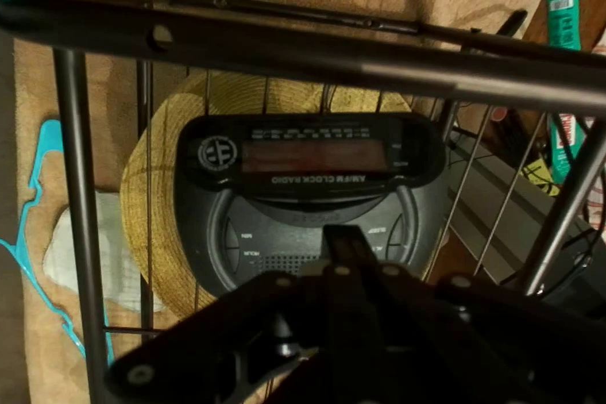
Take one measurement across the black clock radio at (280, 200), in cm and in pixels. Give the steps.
Real size ~ 13.3 cm
Endpoints: (175, 208), (446, 190)
Size in pixels = sqrt((446 - 175)**2 + (208 - 190)**2) = 272 px
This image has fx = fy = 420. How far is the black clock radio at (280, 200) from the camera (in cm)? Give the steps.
Depth = focal length * real size / size in pixels = 420 * 13.3 / 272 = 20.5 cm
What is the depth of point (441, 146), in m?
0.21
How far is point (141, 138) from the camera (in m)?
0.38
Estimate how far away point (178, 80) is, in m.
0.52
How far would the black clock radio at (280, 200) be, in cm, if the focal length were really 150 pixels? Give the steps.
Depth = focal length * real size / size in pixels = 150 * 13.3 / 272 = 7.3 cm
